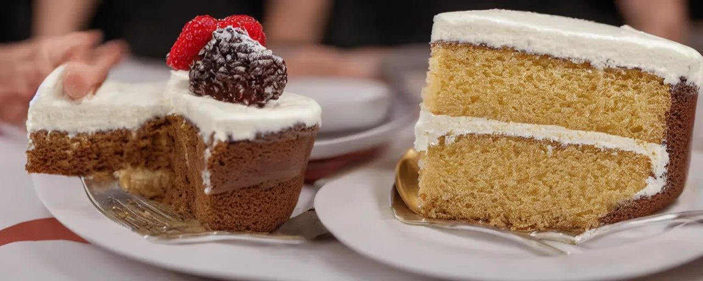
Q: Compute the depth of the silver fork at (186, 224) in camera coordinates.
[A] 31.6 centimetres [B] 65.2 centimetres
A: [A]
